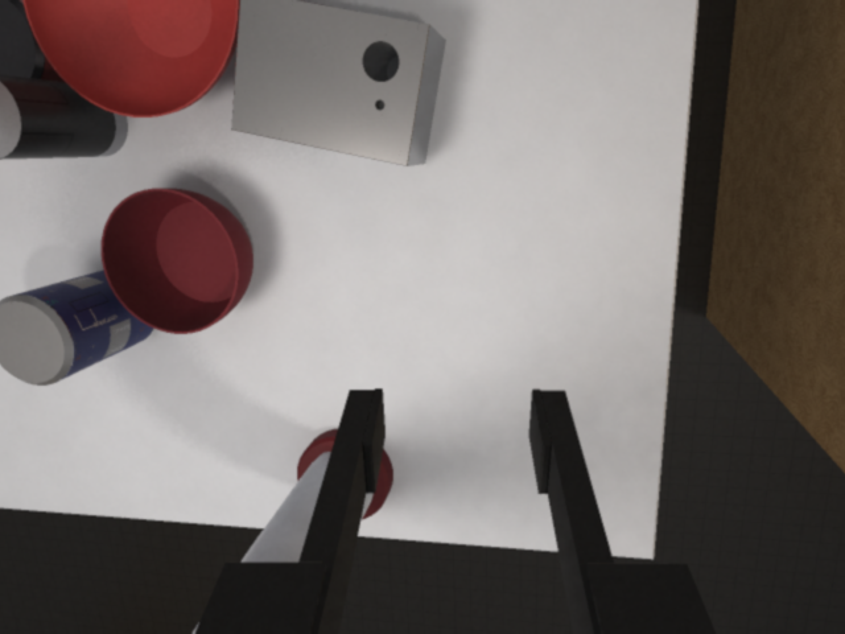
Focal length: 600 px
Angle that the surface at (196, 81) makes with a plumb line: 50°
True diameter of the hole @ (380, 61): 0.026 m
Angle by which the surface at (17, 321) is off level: 0°
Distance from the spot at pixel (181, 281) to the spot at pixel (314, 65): 0.243 m
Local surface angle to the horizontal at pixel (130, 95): 48°
